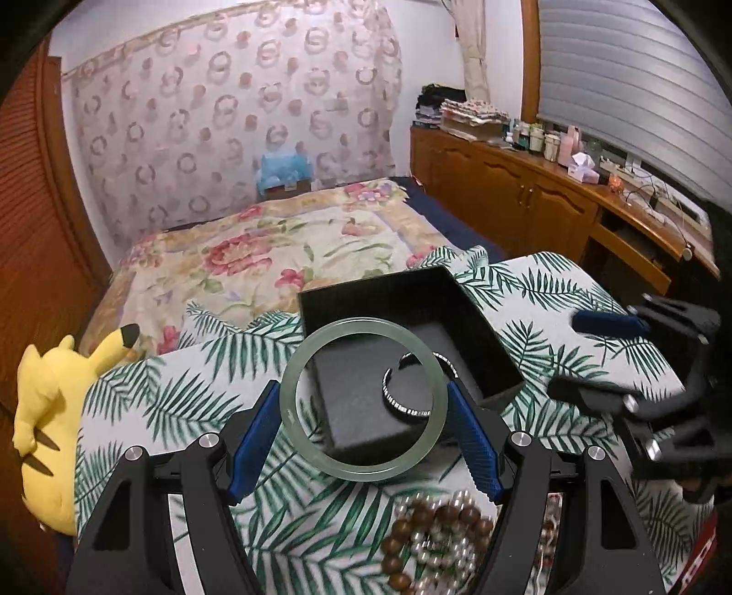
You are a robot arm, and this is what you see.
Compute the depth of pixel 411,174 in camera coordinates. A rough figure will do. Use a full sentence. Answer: Pixel 411,174 lies at roughly 208 cm from the camera.
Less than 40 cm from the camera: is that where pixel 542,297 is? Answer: Yes.
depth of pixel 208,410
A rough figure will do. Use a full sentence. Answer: Pixel 208,410 lies at roughly 20 cm from the camera.
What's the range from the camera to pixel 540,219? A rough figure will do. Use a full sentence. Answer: From where the picture was taken, pixel 540,219 is about 112 cm away.
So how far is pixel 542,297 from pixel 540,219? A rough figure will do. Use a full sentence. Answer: The 3D distance between pixel 542,297 and pixel 540,219 comes to 113 cm.
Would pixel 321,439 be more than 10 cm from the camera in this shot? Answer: Yes.
